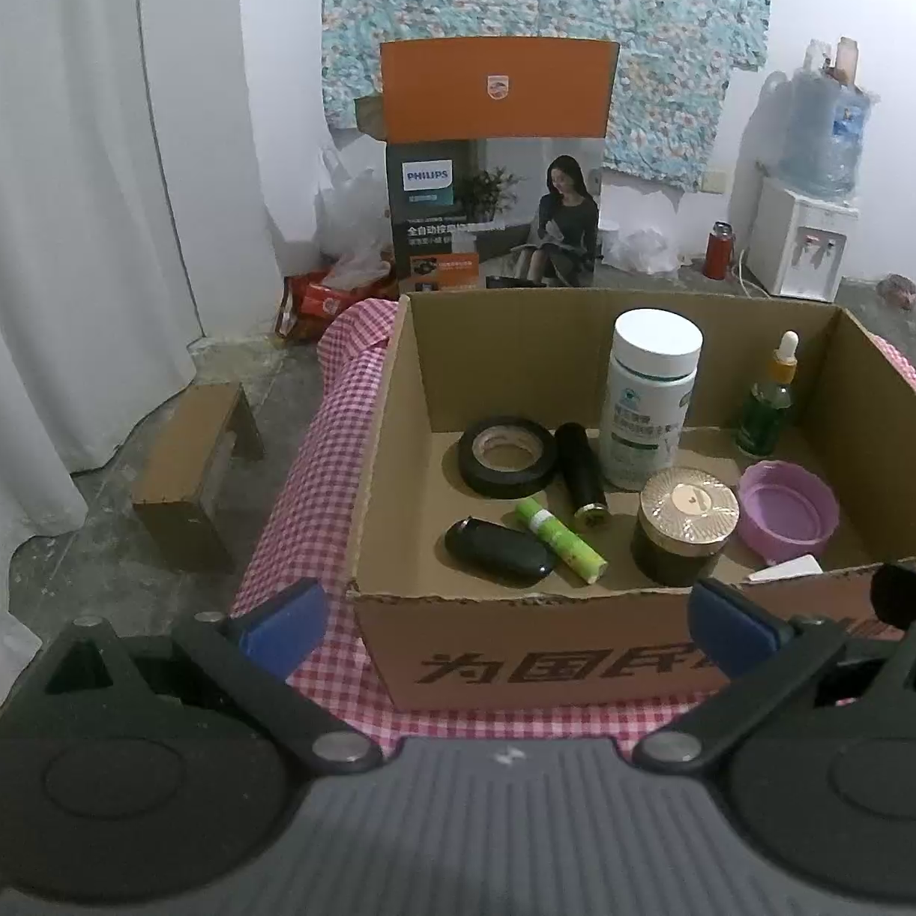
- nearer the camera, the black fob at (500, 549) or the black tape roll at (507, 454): the black fob
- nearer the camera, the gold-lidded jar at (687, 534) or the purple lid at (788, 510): the gold-lidded jar
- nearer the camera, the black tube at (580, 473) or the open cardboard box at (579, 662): the open cardboard box
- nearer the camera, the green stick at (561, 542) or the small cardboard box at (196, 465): the green stick
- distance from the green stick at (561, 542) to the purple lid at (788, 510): 159 millimeters
